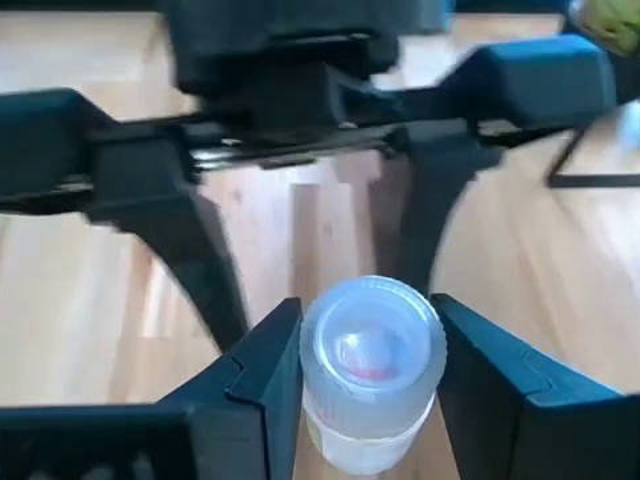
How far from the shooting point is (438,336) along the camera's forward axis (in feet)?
0.293

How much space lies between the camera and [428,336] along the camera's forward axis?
9.0cm

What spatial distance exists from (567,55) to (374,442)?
125 mm

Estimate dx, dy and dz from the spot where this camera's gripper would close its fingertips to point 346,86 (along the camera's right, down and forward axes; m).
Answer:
(-0.004, -0.066, 0.023)

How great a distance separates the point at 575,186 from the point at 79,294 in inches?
13.71

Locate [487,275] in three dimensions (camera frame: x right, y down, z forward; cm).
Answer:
(10.8, 2.3, 27.6)

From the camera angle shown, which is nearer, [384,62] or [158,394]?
[384,62]

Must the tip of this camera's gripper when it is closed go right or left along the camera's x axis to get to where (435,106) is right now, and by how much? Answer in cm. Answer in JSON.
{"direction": "right", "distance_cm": 2.7}

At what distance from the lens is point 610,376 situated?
0.242 metres

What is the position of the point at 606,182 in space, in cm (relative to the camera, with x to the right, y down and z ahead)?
(21.5, -4.4, 31.8)

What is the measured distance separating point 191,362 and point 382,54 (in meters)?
0.193

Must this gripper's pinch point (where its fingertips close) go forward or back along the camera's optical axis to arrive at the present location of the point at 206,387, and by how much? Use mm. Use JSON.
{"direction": "back", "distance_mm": 46}

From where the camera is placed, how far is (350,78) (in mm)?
133

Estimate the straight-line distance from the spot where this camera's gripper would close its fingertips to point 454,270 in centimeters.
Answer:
18.5

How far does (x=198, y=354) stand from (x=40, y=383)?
8.5cm

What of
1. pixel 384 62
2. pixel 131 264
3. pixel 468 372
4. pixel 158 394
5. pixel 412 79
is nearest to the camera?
pixel 468 372

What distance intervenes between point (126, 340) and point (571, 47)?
0.252m

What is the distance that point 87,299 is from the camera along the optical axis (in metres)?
0.262

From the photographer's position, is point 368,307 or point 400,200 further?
point 400,200

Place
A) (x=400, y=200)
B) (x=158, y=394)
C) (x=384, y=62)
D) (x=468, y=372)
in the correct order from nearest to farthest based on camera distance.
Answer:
(x=468, y=372)
(x=384, y=62)
(x=400, y=200)
(x=158, y=394)

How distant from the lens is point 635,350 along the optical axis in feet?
0.821

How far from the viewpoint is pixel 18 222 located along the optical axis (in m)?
0.290

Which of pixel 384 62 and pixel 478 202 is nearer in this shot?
pixel 384 62

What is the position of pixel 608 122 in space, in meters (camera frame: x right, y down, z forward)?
(0.240, -0.098, 0.353)

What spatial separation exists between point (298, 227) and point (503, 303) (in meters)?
0.140

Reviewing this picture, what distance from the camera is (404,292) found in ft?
0.311

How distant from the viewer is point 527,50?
0.135 metres
